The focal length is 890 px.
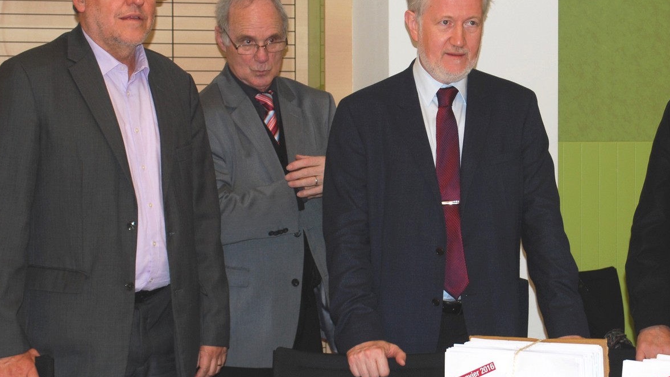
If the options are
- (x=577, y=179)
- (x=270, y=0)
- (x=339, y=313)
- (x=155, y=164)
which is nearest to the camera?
(x=339, y=313)

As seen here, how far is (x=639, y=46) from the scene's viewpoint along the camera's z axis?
376 centimetres

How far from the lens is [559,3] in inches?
146

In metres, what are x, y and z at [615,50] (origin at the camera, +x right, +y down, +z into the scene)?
(1.20, -0.59, 3.75)

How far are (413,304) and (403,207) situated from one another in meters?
0.24

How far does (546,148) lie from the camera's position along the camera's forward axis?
235 cm

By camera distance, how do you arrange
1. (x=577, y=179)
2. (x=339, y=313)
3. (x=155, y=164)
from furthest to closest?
(x=577, y=179) > (x=155, y=164) > (x=339, y=313)

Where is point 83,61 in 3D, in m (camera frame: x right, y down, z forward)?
(-0.68, -0.35, 2.46)

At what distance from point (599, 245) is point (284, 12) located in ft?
5.61

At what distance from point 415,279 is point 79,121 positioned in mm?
982

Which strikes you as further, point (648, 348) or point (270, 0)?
point (270, 0)

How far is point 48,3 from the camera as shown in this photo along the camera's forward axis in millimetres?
4262

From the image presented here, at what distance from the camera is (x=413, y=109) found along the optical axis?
2.32 metres

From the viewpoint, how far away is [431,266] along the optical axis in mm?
2219

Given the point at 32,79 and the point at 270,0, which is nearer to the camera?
the point at 32,79

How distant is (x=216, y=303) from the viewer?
8.63ft

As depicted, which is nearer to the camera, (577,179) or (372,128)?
(372,128)

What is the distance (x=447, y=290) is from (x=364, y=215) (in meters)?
0.29

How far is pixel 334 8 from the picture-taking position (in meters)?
3.99

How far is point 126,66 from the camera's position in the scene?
2.56 m

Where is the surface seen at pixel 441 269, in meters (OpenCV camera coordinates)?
(0.27, 0.20, 2.21)

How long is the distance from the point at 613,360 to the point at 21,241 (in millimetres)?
1480

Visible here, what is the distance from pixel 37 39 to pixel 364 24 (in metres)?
1.63
